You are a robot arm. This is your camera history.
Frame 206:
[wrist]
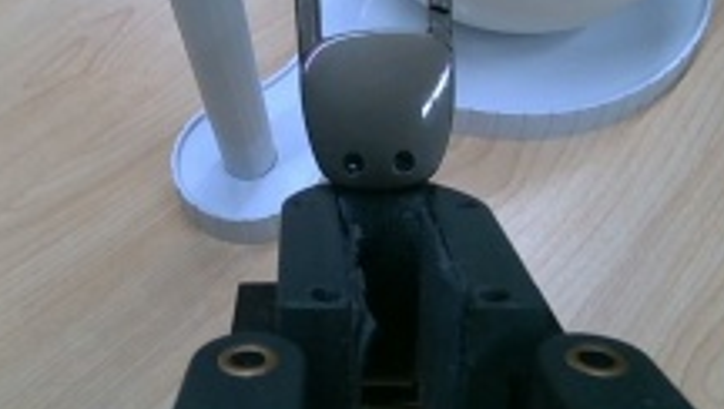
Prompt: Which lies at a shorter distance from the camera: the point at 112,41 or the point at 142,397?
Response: the point at 142,397

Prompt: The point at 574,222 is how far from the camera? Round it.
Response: 0.27 meters

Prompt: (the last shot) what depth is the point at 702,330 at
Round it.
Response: 0.25 meters

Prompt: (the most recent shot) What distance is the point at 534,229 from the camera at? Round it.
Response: 0.27 meters

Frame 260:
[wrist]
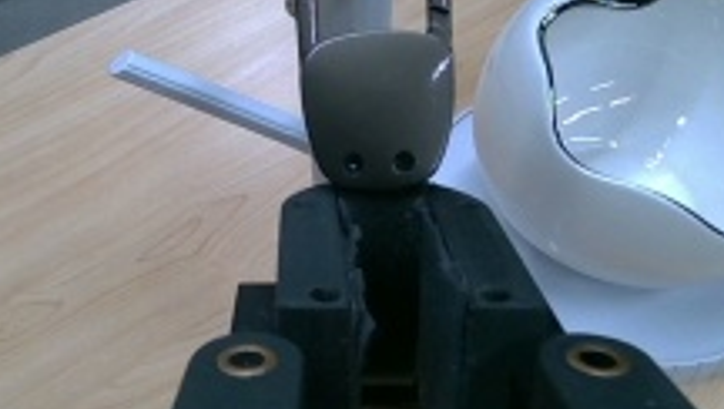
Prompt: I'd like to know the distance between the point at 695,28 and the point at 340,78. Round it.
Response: 0.26 meters

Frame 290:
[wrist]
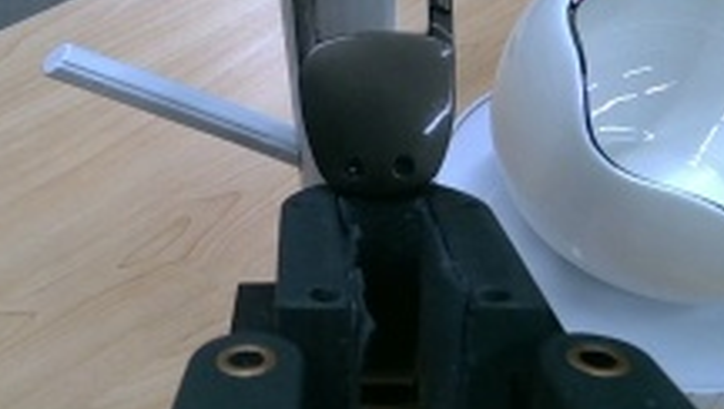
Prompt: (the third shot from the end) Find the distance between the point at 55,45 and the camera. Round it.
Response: 0.32 meters

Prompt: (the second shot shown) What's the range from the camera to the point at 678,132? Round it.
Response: 0.34 meters

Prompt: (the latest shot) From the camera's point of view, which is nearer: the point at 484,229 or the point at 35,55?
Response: the point at 484,229

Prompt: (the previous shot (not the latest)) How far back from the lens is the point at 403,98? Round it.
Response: 0.11 meters

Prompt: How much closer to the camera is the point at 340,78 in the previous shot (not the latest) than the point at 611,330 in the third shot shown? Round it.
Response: 0.16 meters

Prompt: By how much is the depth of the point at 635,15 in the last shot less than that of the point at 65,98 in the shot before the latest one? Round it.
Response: 0.12 meters

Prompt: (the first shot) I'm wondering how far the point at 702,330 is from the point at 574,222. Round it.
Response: 0.05 meters

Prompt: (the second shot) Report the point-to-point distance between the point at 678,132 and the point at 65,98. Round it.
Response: 0.32 meters

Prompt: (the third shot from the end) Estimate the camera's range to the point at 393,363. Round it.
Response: 0.10 meters

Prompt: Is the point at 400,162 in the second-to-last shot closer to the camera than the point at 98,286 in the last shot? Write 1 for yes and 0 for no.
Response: 1

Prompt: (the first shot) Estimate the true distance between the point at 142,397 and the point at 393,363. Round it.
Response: 0.15 meters

